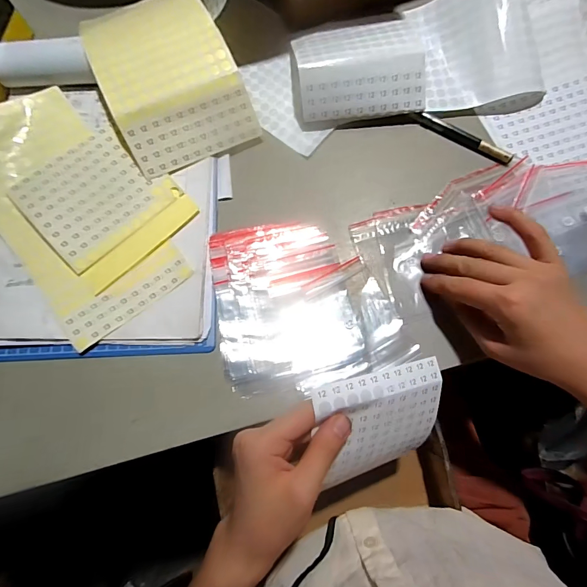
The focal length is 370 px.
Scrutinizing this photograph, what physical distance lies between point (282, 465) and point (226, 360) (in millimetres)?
109

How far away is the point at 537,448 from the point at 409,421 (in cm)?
52.5

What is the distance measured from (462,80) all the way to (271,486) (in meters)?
0.42

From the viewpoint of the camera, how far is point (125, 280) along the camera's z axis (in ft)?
1.18

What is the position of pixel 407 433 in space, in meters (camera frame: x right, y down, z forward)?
(0.103, 0.127, 0.321)

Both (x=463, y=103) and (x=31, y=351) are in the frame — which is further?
(x=463, y=103)

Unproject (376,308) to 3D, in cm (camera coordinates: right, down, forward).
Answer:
(7.8, 1.5, 33.8)

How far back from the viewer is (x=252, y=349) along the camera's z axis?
12.94 inches

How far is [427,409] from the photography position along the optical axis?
318 millimetres

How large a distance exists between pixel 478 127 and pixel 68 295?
0.44 m

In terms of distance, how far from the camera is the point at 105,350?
1.134ft

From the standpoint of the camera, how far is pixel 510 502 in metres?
0.41

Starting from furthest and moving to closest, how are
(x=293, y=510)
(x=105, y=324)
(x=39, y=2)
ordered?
(x=39, y=2) → (x=105, y=324) → (x=293, y=510)

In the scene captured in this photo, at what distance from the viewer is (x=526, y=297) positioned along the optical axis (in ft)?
0.84

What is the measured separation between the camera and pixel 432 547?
0.947ft

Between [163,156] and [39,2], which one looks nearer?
[163,156]

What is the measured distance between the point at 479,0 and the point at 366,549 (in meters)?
0.54

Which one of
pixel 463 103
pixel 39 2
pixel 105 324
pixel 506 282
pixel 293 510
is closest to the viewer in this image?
pixel 293 510

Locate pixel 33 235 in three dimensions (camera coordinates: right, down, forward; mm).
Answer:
(-241, -52, 371)

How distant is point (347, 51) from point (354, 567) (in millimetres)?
475

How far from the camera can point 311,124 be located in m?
0.39

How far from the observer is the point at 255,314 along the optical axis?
33.7 cm
